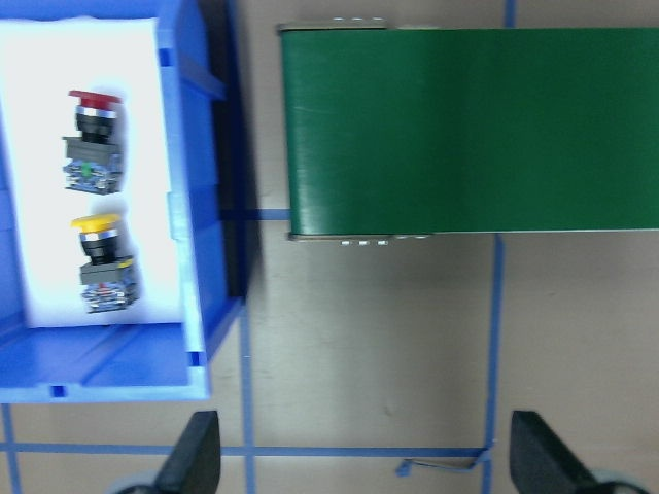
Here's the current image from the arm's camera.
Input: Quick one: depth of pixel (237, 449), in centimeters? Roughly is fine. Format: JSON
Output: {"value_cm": 48}
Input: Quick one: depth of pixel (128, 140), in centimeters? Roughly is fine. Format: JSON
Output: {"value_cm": 40}
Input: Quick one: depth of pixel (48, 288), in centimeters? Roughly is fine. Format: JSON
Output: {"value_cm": 42}
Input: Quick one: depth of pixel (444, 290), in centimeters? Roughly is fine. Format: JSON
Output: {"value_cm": 45}
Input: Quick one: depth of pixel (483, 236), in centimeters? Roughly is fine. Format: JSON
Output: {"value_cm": 44}
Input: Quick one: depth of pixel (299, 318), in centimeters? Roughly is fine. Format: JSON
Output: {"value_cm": 46}
